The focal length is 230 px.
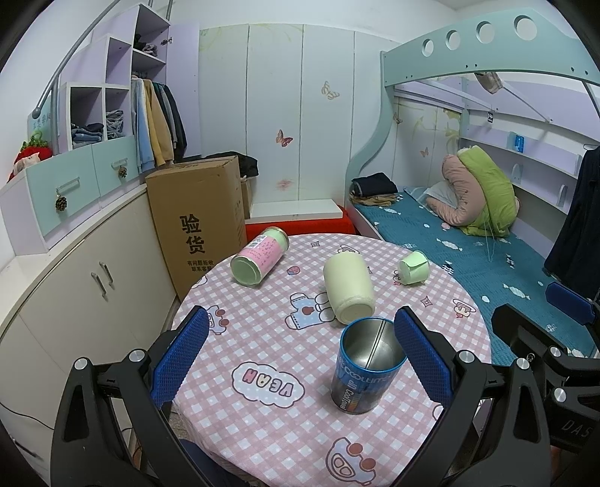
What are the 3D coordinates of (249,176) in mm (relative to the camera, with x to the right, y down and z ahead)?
(-342, -465, 1514)

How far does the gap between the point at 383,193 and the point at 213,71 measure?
1.568 meters

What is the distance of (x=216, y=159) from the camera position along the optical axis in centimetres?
114.4

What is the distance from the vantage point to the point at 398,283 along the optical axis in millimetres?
436

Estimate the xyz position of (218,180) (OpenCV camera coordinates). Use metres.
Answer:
(-0.367, -0.292, 0.978)

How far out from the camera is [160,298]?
108.0 centimetres

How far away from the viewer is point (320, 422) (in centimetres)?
21.1

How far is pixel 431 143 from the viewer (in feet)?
5.542

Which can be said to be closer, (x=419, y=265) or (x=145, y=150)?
(x=419, y=265)

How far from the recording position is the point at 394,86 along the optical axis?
140.1 cm

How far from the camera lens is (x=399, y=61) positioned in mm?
1095

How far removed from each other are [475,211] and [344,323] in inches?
54.67

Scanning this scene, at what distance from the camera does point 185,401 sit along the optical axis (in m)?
0.220

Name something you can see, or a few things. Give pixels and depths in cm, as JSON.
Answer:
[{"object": "round table", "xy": [263, 431], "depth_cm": 20.0}, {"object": "cream cup", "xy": [349, 287], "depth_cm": 33.3}, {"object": "blue metal cup", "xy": [366, 362], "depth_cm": 19.8}, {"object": "cardboard box", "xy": [197, 221], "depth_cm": 106.9}, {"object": "pink-labelled green cup", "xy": [259, 257], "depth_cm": 42.2}, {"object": "small green cup", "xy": [414, 267], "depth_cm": 40.0}]

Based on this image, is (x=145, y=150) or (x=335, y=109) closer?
(x=145, y=150)

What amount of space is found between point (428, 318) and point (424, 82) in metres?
1.524

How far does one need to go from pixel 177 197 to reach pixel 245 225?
0.528 metres

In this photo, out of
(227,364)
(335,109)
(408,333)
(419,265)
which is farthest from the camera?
(335,109)
